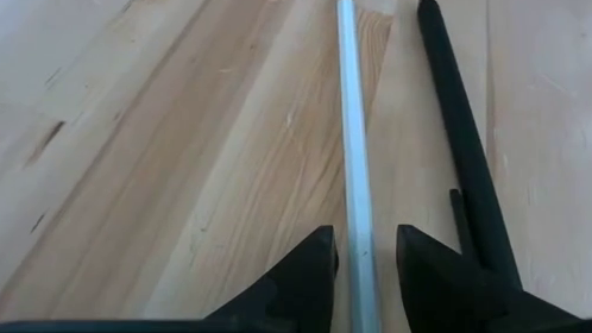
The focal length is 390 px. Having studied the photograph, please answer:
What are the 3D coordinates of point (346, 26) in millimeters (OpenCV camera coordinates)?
(19, -53, 146)

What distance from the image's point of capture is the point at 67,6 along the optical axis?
0.147m

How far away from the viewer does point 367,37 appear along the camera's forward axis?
0.488ft

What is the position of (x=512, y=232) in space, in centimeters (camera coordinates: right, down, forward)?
(6.6, 2.0, 11.0)

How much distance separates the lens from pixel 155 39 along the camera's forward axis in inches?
5.57

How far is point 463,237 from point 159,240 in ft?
0.277

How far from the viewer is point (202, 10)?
0.148m

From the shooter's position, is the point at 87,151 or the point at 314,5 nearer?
the point at 87,151

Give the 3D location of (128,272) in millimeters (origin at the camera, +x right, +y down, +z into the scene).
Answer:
(-42, 27, 100)

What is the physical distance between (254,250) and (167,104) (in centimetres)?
5.7

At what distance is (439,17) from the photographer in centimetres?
15.1

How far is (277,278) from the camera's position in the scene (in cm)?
7.2

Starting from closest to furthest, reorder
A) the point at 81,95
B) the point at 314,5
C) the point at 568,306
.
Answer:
the point at 568,306 → the point at 81,95 → the point at 314,5

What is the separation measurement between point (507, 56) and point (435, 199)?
0.256 ft

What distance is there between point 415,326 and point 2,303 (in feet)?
0.319

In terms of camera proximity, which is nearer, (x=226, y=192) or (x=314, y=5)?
(x=226, y=192)

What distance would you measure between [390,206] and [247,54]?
0.073m

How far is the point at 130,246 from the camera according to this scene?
0.339 ft

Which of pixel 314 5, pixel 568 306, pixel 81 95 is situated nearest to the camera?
pixel 568 306

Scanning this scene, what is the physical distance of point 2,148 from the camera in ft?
0.380

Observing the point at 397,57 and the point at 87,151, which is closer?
the point at 87,151

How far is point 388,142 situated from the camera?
0.409 ft

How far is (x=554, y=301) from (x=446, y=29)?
11.1 centimetres
